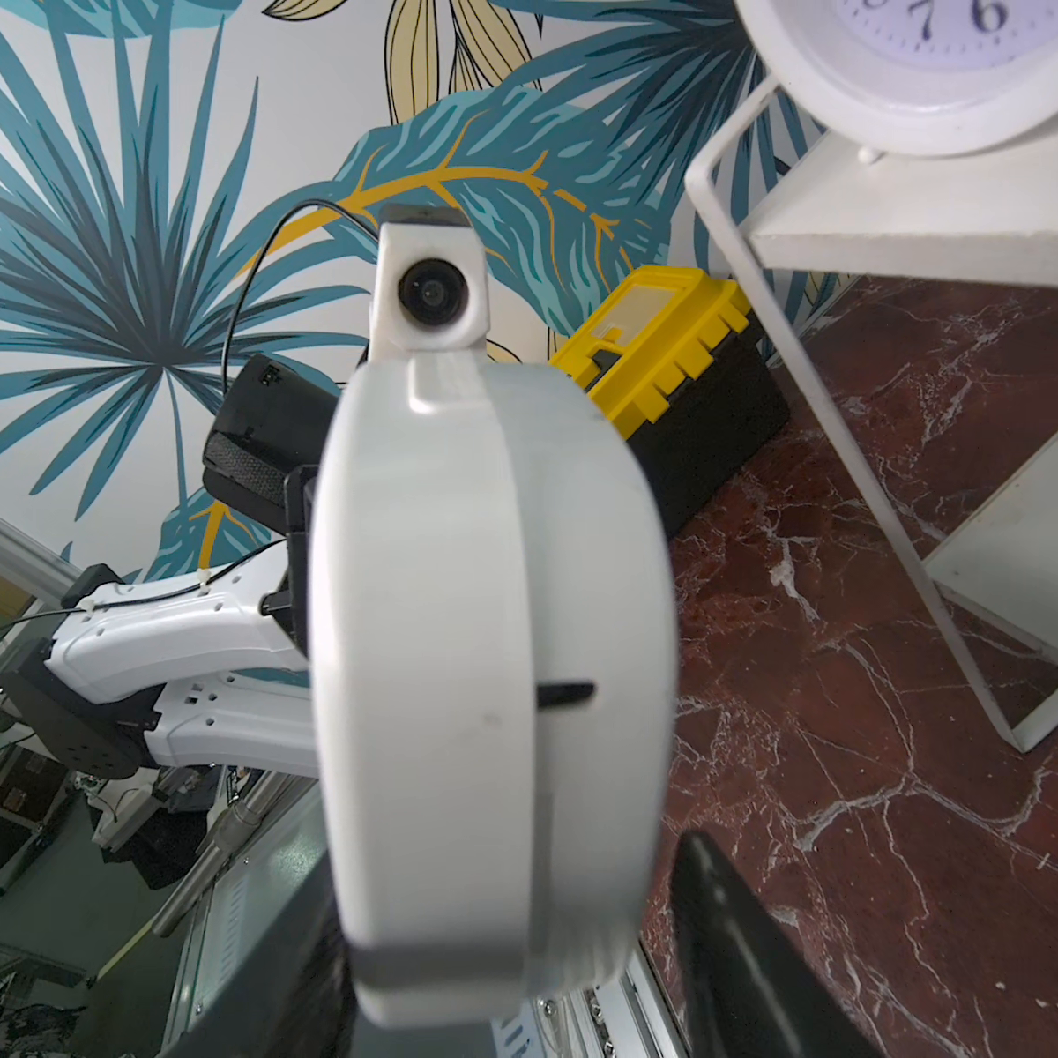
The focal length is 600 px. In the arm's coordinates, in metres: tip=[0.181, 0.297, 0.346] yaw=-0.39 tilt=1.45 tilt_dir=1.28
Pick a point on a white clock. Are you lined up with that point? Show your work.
White clock: at (915, 75)
Going straight down, the gripper lands: below the image
Gap right in the image ≈ 0.127 m
Gap up in the image ≈ 0.111 m
Image right, in the arm's axes = (cos(yaw), sin(yaw)) = (cos(-0.39), sin(-0.39)) = (0.925, -0.380)
Image up, in the arm's axes = (-sin(yaw), cos(yaw)) = (0.380, 0.925)
Move = gap right * image right + gap up * image up = 0.127 * (0.925, -0.380) + 0.111 * (0.380, 0.925) = (0.160, 0.054) m
Goal = tip + move = (0.181, 0.297) + (0.160, 0.054) = (0.341, 0.351) m
Length of the move = sqrt(0.160^2 + 0.054^2) = 0.169 m
Lined up (within 0.02 m)? 0.169 >= 0.02, so no
